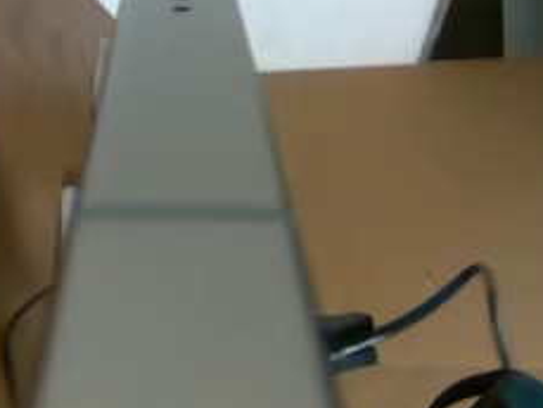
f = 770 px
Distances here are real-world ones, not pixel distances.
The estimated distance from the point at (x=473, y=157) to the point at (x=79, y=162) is 59.3 cm.
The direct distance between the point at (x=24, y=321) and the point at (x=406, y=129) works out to 67.8 cm.
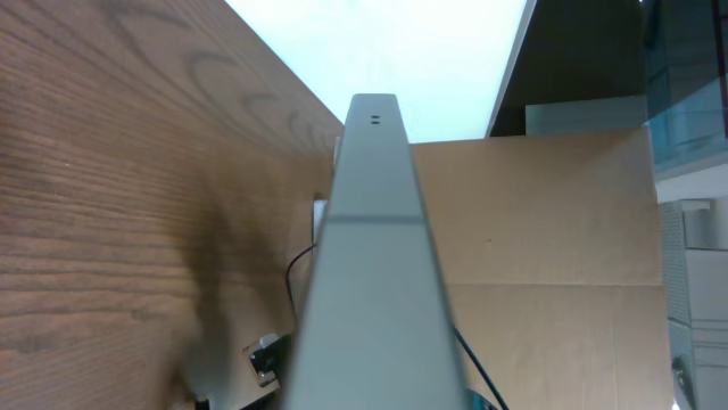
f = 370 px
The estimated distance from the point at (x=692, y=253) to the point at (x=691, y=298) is 33.9 cm.
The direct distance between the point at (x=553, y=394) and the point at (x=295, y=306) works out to 75.9 cm.
